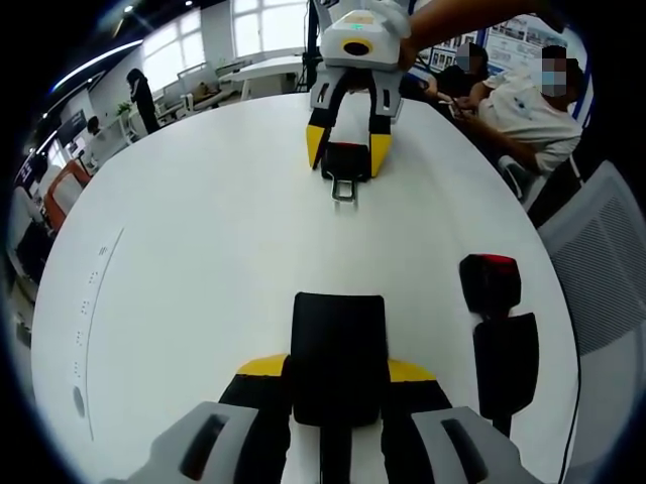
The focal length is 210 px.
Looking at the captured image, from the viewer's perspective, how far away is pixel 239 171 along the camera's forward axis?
224mm

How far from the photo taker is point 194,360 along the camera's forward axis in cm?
11.5

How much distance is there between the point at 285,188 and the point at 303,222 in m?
0.053

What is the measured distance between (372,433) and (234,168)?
29.2 cm

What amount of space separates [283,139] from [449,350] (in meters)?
0.315

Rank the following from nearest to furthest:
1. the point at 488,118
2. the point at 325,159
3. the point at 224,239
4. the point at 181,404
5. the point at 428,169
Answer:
1. the point at 181,404
2. the point at 224,239
3. the point at 325,159
4. the point at 428,169
5. the point at 488,118

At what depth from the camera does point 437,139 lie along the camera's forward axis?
0.298m

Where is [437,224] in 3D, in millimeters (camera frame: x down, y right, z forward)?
(-34, 100, 186)

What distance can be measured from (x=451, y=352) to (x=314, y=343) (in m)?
0.098

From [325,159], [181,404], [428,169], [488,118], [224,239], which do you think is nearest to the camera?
[181,404]

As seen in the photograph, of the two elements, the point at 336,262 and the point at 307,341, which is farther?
the point at 336,262

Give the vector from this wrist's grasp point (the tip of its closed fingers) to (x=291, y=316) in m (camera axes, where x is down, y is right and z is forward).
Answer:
(-0.021, -0.031, 0.022)

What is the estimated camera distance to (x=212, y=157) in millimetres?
248

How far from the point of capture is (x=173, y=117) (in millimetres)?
2016

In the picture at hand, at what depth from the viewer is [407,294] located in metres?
0.148

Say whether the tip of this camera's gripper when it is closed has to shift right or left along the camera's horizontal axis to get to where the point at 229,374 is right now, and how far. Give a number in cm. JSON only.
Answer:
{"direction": "left", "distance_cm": 7.0}

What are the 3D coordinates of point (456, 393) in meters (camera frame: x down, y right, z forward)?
(0.092, 0.085, 0.108)

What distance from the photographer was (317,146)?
20.4 cm

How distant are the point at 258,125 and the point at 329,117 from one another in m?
0.185

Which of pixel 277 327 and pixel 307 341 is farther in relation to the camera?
pixel 277 327

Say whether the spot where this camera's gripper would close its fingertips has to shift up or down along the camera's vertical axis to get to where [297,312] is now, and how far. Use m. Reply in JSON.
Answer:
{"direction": "up", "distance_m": 0.031}

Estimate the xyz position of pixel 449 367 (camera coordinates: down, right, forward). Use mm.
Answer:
(74, 81, 118)

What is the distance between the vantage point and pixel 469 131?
642 mm

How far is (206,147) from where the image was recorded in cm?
27.0

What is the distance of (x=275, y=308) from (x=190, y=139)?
1.274 feet

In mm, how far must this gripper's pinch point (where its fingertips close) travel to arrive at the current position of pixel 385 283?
65
